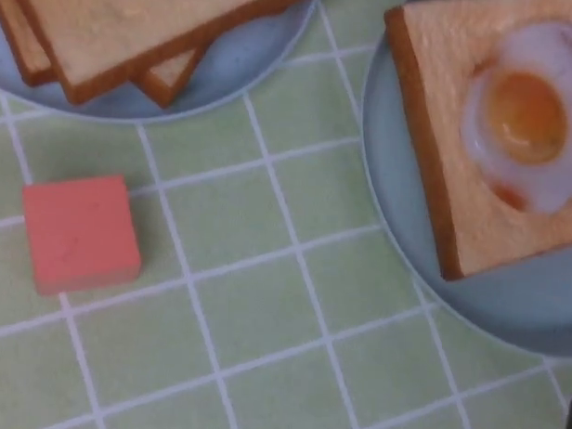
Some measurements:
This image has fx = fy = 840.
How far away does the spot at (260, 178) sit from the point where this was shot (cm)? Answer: 35.8 cm
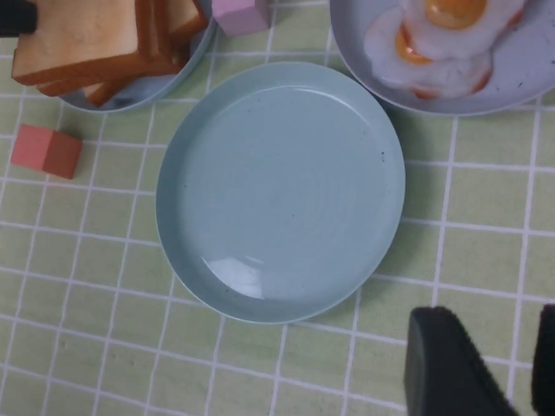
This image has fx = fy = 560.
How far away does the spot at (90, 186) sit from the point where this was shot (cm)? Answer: 47.8 cm
